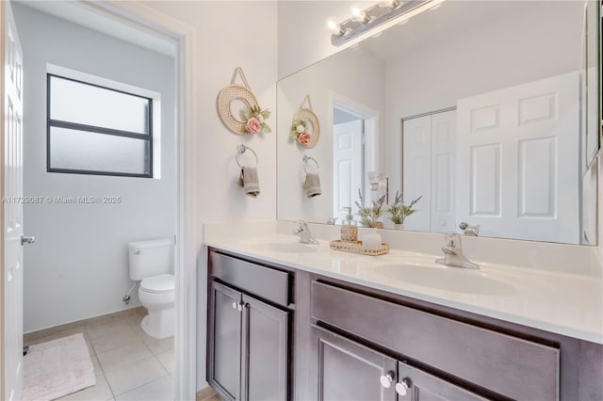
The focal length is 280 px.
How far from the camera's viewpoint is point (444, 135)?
4.03ft

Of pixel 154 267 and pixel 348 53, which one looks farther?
pixel 154 267

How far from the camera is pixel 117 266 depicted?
2.50m

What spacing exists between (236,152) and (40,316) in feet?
6.75

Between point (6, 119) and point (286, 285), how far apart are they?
4.17 feet

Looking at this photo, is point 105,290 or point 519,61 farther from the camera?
point 105,290

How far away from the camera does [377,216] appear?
1421 millimetres

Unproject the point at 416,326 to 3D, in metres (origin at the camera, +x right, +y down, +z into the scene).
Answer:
(0.30, 0.33, 0.73)

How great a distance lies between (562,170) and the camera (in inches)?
37.2

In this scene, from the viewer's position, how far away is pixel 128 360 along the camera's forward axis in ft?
6.19

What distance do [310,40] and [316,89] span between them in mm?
300

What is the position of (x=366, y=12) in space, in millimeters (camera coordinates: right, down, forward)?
(337, -968, 1429)

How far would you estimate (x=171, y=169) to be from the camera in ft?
9.16

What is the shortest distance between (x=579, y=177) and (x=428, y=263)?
0.56 meters

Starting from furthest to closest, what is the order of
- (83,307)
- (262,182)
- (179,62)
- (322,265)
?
(83,307) > (262,182) > (179,62) > (322,265)

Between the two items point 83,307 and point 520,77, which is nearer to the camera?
point 520,77

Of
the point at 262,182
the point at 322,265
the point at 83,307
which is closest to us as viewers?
the point at 322,265

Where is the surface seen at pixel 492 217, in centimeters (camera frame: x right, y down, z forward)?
(75, 7, 110)

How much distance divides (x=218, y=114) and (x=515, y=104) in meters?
1.43

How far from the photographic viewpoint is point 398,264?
3.52 ft

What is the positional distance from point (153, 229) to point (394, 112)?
7.93ft

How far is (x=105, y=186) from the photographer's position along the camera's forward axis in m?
2.41

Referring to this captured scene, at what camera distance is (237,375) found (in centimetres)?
130
